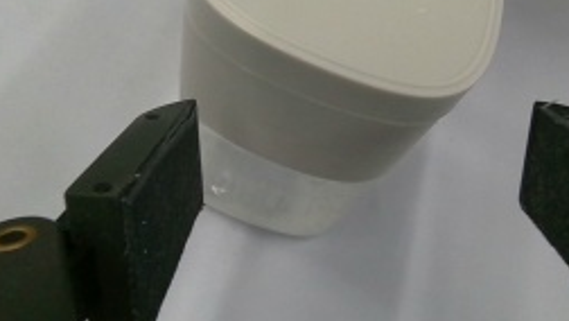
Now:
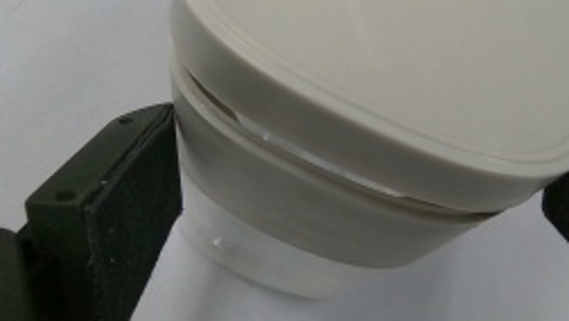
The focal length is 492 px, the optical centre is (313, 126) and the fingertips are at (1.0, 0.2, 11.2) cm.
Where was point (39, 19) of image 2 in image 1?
[50, 0]
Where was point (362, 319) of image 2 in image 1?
[336, 256]
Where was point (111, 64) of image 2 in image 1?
[118, 41]
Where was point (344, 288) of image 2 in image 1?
[325, 223]
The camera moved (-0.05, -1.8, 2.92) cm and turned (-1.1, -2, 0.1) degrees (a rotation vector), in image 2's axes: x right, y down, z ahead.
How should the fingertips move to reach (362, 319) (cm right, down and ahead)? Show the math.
Same point in image 1: (336, 256)
Lens distortion: small
Without the rotation = (336, 256) rotated by (1.1, 2, -0.1) degrees = (353, 246)
Parallax in y = 246 - 319 = -73 px
Pixels from centre = 246 - 126 = 120 px
Depth = (focal length * move down - pixels from centre * move ahead) / parallax = (492 * (-1.8) - 120 * 2.92) / (-73) = (-885.6 - 350.4) / (-73) = -1236 / (-73) = 16.9 cm
Right of the camera = (x - centre x) * depth / focal length = (362 - 313) * 16.9 / 492 = 1.7 cm
Down from the camera = (y - centre y) * depth / focal length = (319 - 126) * 16.9 / 492 = 6.6 cm
Offset = (right, down, depth) - fingertips = (1.7, 6.6, 16.9) - (1.0, 0.2, 11.2) = (0.7, 6.4, 5.7) cm
Is that point where the fingertips would close? no
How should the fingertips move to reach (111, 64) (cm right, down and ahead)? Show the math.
Same point in image 1: (118, 41)
Lens distortion: small
Without the rotation = (118, 41) rotated by (1.1, 2, -0.1) degrees = (137, 33)
Parallax in y = 33 - 64 = -31 px
Pixels from centre = 33 - 126 = -93 px
Depth = (focal length * move down - pixels from centre * move ahead) / parallax = (492 * (-1.8) - (-93) * 2.92) / (-31) = (-885.6 - (-271.56)) / (-31) = -614.04 / (-31) = 19.8 cm
Right of the camera = (x - centre x) * depth / focal length = (111 - 313) * 19.8 / 492 = -8.1 cm
Down from the camera = (y - centre y) * depth / focal length = (64 - 126) * 19.8 / 492 = -2.5 cm
Offset = (right, down, depth) - fingertips = (-8.1, -2.5, 19.8) - (1.0, 0.2, 11.2) = (-9.1, -2.7, 8.6) cm
Is that point where the fingertips would close? no
